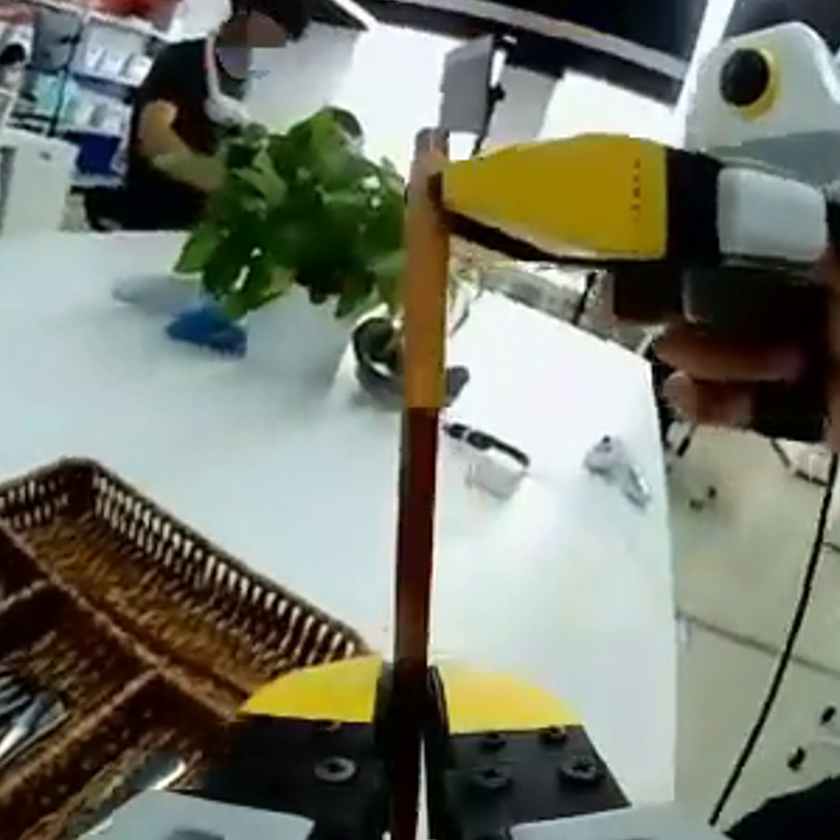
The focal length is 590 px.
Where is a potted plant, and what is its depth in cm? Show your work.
Location: (299, 240)
Edge pixels: (224, 313), (375, 162)
Apparent span = sqrt((375 - 224)^2 + (313 - 162)^2) = 214 px
True span: about 25.5 cm
Depth = focal length * true span / apparent span = 590 * 25.5 / 214 = 70.3 cm
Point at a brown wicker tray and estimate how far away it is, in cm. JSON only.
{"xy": [141, 655], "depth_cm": 24.9}
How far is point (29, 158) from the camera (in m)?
2.202
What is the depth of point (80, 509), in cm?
37.5
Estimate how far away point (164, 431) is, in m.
0.540
